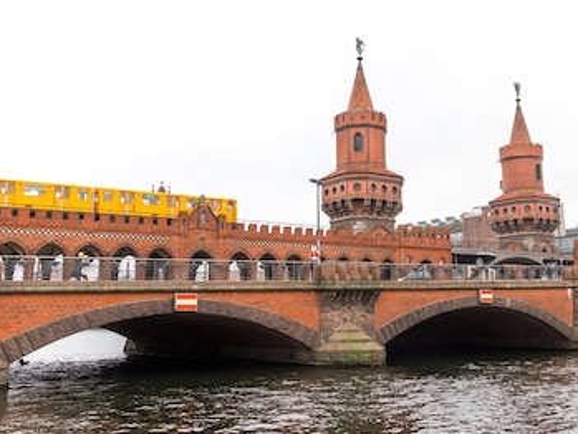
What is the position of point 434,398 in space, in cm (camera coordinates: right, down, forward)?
(513, 639, 2312)

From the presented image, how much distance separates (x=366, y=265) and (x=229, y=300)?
7.57m

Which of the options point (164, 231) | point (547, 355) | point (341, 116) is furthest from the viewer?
point (341, 116)

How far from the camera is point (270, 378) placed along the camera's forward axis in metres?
29.1

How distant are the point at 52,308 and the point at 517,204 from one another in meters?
59.8

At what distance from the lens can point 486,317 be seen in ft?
146

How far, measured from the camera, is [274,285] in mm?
30928

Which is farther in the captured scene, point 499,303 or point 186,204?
point 186,204

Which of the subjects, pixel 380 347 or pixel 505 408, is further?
pixel 380 347

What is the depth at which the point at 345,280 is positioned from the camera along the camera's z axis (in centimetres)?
3247

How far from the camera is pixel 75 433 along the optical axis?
714 inches

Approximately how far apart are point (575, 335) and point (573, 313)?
145 cm

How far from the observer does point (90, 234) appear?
4581 cm

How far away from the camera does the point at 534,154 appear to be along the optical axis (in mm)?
75596

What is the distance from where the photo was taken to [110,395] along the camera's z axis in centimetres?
2572

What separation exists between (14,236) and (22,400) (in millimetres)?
21699

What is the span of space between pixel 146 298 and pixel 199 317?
371 cm

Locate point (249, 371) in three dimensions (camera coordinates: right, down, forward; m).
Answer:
(-1.85, 7.39, 32.24)

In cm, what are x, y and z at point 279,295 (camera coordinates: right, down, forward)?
(-43, 366, 3130)

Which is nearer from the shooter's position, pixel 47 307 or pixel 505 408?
pixel 505 408

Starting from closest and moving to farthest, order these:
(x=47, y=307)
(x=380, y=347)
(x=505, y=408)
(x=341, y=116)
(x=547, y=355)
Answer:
(x=505, y=408)
(x=47, y=307)
(x=380, y=347)
(x=547, y=355)
(x=341, y=116)

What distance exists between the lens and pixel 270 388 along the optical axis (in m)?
26.0

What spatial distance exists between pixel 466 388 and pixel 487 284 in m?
13.6
